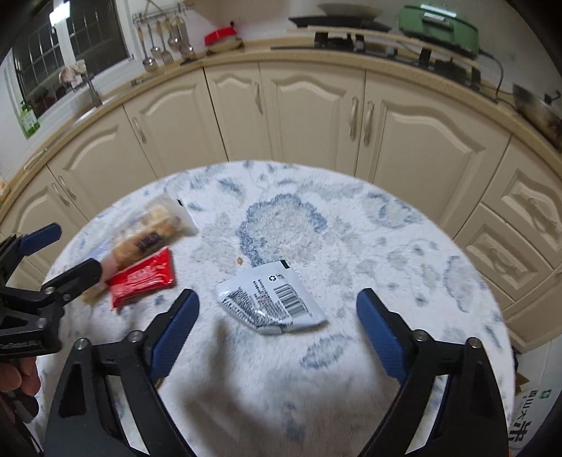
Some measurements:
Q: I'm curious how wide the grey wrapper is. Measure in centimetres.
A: About 4.8 centimetres
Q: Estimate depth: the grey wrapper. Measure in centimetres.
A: About 12.9 centimetres
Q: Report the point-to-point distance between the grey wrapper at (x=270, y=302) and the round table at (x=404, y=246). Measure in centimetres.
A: About 11.4 centimetres
